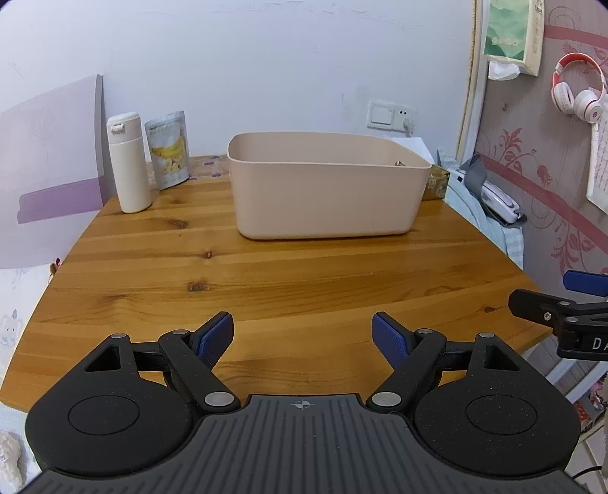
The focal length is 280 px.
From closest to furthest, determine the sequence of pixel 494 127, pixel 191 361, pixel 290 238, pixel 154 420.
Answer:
pixel 154 420 < pixel 191 361 < pixel 290 238 < pixel 494 127

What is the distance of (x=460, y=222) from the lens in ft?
1.600

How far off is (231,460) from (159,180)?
0.580 meters

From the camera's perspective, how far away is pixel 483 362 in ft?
0.227

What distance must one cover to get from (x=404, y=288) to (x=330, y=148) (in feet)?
0.996

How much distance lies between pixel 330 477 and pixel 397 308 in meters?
0.274

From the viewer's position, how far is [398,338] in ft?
0.351

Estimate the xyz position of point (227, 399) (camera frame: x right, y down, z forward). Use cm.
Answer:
(-1.9, 3.7, 6.1)

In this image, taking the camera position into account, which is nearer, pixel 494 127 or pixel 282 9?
pixel 282 9

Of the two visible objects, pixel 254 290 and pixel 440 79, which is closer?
pixel 254 290

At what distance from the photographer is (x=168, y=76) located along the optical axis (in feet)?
1.910

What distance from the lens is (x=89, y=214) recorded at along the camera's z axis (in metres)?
0.613

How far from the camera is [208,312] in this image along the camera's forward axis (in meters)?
0.274

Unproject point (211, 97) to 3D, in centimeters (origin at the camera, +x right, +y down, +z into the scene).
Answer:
(-24.1, -40.1, 64.5)

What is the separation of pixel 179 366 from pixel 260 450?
0.135 ft

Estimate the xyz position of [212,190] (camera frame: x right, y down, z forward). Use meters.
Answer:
(-0.177, -0.116, 0.532)

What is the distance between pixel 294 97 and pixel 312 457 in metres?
0.795

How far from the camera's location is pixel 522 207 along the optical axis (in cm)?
66.0

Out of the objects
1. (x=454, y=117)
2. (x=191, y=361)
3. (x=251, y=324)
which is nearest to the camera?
(x=191, y=361)

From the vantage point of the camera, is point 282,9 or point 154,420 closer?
point 154,420

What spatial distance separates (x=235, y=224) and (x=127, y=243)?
0.558 feet

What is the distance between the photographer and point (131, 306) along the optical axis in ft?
0.877

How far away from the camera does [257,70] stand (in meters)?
0.632
